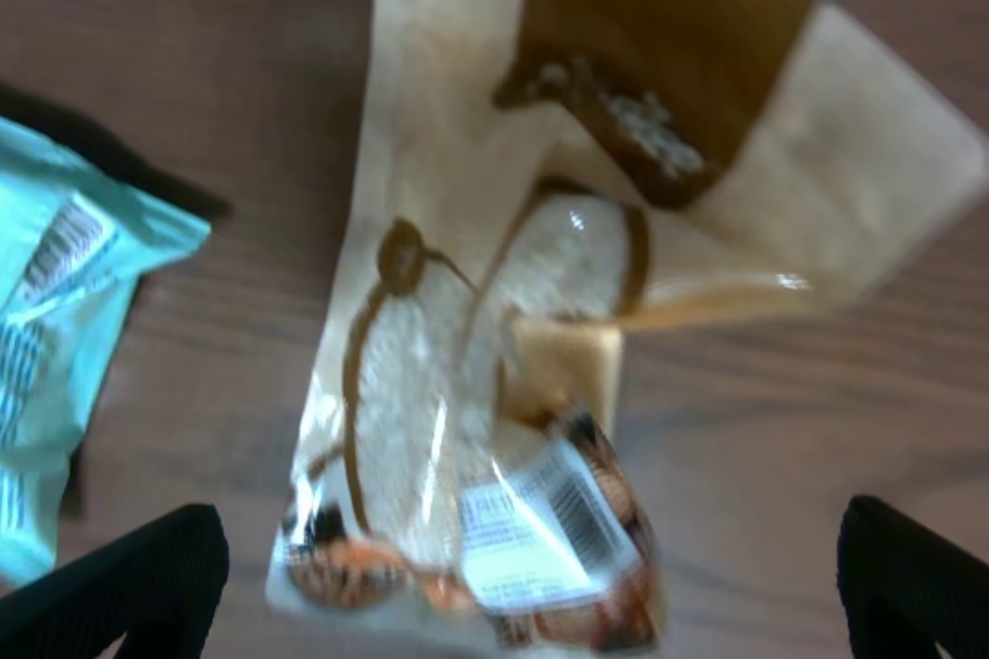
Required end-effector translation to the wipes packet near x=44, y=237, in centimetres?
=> 11.7cm left, 2.7cm up and 7.5cm forward to get there.
